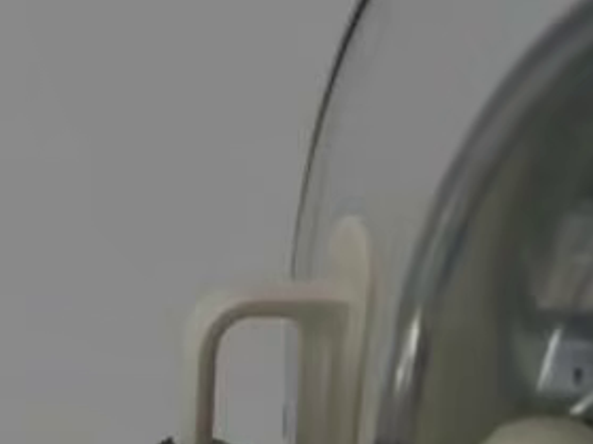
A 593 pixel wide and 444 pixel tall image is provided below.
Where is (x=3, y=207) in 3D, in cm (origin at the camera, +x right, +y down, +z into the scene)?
(-21.1, -1.2, 47.9)

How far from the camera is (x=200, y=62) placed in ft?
1.664

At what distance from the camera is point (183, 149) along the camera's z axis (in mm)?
509

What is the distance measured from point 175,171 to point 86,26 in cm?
11.9

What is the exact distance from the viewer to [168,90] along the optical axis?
50.3 cm

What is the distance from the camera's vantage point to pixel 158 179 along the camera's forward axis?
19.92 inches

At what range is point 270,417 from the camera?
0.540 m

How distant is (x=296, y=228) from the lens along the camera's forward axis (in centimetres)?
53.0

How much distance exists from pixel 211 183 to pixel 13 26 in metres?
0.178

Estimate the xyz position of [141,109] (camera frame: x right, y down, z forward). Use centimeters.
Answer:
(-11.2, -8.1, 49.9)

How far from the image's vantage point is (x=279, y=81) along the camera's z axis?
1.710 feet

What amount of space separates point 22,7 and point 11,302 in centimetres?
21.0

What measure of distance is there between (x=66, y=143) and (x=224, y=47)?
0.132 m

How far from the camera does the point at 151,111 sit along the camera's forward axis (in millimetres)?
501

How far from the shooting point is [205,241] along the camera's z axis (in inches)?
20.39

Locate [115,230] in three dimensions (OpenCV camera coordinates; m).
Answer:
(-0.133, 0.006, 0.501)

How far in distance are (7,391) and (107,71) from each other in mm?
248

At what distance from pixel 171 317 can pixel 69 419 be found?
0.111 m
